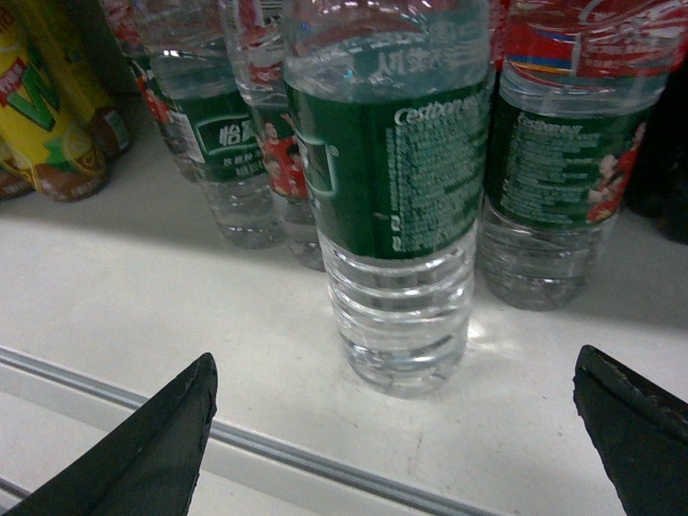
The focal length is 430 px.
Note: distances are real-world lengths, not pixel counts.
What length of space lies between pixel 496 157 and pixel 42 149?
0.365 meters

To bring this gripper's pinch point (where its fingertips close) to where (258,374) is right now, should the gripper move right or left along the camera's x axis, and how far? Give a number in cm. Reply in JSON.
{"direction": "left", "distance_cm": 6.0}

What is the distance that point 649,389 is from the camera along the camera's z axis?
85 mm

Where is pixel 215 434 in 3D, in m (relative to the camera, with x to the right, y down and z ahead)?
(-0.069, 0.084, 0.217)

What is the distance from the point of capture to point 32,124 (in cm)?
34.4

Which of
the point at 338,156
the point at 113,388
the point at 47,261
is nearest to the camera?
the point at 338,156

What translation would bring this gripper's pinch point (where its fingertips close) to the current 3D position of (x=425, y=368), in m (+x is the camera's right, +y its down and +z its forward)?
(0.024, 0.022, 0.093)

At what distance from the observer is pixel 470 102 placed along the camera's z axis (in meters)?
0.110

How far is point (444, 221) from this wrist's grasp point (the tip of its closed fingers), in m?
0.052

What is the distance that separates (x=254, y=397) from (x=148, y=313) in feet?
0.351

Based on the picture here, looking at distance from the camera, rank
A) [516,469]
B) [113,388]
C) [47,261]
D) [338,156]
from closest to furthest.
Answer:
[338,156] < [516,469] < [113,388] < [47,261]

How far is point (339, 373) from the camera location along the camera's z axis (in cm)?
22.8

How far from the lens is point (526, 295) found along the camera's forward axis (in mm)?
234

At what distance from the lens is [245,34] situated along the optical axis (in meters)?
0.188

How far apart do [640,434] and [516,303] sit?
0.166 m

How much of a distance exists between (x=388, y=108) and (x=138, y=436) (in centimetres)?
8.8

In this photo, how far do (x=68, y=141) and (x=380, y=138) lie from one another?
36.6 centimetres

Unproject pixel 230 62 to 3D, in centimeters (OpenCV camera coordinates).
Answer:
(-5.9, -10.0, 20.9)

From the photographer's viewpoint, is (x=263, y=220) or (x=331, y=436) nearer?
(x=331, y=436)

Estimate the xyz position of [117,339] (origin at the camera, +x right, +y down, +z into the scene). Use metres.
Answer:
(-0.147, 0.044, 0.269)

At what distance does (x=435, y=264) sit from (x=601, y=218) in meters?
0.100

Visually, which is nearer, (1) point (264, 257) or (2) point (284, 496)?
(2) point (284, 496)

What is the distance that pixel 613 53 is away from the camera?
14.9 cm

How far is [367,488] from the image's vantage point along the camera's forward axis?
0.191 metres

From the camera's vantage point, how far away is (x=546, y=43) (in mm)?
154

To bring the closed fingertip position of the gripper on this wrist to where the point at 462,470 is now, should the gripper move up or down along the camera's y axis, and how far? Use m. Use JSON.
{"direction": "down", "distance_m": 0.065}
